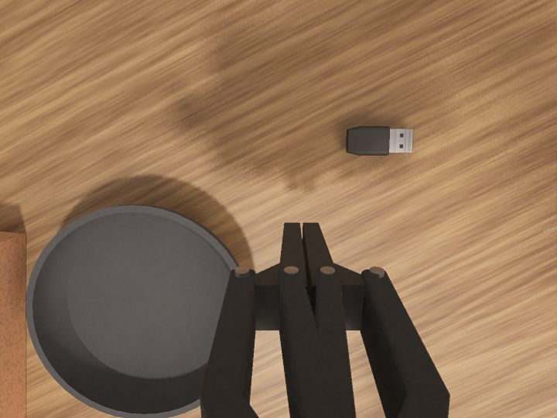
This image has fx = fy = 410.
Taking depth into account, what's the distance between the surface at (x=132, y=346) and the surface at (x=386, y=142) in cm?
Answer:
~17.3 cm
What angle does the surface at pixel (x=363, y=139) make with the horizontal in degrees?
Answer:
~1 deg
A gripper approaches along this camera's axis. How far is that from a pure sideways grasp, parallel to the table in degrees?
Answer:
~81 deg
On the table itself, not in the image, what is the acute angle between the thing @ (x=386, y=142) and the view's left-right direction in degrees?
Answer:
~0 deg
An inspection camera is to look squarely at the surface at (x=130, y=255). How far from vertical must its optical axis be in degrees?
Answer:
~0 deg
